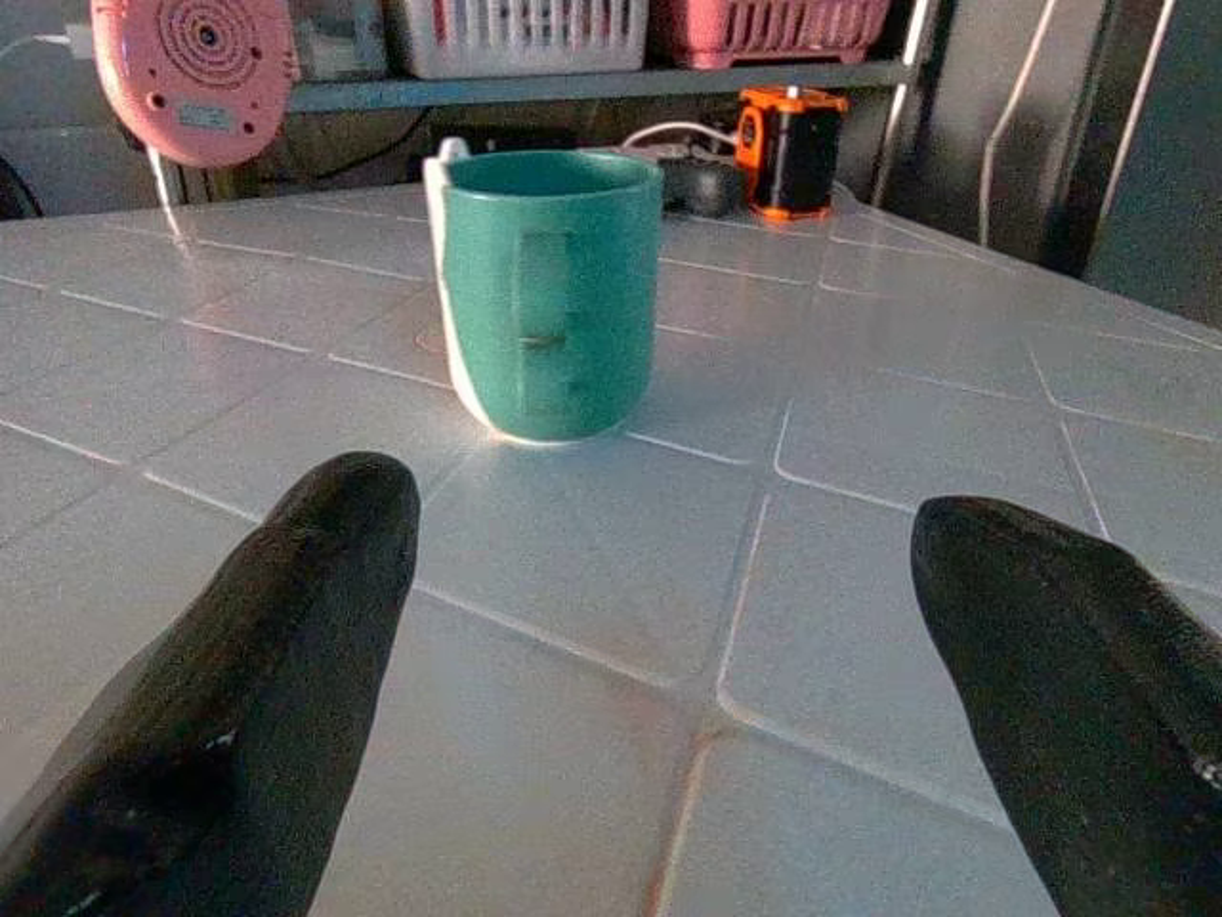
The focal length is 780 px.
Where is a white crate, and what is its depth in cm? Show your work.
Pixel: (447, 39)
Edge pixels: (392, 39), (644, 39)
Size in the image = 644 - 392 = 252 px
Real size ≈ 22.6 cm
Depth = focal length × real size / size in the image = 780 × 22.6 / 252 = 70.0 cm
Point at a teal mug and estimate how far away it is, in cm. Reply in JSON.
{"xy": [545, 234], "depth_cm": 24.1}
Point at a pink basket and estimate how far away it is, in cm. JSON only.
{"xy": [697, 33], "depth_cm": 74.3}
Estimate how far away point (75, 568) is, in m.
0.232
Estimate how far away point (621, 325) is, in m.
0.272
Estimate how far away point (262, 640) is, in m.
0.064
